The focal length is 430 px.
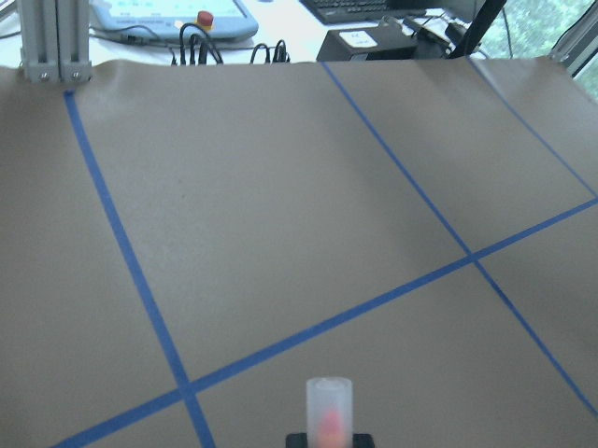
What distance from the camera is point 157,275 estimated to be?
0.399 m

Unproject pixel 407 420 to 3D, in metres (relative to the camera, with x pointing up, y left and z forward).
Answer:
(-0.179, -0.100, 0.398)

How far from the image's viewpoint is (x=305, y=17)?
3.401 ft

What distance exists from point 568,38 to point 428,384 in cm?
109.4

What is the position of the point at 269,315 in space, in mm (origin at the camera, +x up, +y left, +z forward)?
(-86, 28, 414)

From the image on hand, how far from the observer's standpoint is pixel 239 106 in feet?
1.924

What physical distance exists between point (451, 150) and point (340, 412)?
0.624 metres

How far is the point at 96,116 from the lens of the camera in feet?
1.598

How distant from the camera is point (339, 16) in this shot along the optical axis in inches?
41.85

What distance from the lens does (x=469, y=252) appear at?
22.55 inches

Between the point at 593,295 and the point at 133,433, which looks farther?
the point at 593,295

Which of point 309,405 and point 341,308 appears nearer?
point 309,405

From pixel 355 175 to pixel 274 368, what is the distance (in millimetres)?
295

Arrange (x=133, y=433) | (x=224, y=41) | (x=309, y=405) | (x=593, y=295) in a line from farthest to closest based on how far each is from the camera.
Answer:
(x=224, y=41), (x=593, y=295), (x=133, y=433), (x=309, y=405)

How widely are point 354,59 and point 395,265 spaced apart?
0.539 m

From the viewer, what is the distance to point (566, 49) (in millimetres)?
1128

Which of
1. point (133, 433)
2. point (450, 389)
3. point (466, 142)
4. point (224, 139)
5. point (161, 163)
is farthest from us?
point (466, 142)

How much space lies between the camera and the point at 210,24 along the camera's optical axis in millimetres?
800

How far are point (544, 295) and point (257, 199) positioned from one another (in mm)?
399

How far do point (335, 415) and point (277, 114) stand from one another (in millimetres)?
499

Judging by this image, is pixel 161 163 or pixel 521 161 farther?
pixel 521 161

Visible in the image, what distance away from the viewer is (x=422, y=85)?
810mm

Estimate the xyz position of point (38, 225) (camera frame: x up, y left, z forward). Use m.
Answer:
(0.000, 0.233, 0.388)
